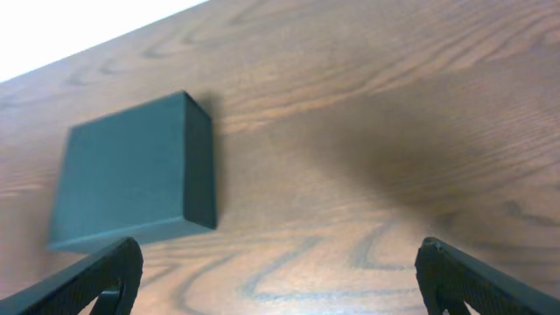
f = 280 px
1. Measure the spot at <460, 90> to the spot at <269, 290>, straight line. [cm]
35.1
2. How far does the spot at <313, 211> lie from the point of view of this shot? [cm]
36.2
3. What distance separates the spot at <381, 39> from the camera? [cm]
43.4
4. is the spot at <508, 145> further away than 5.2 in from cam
Yes.
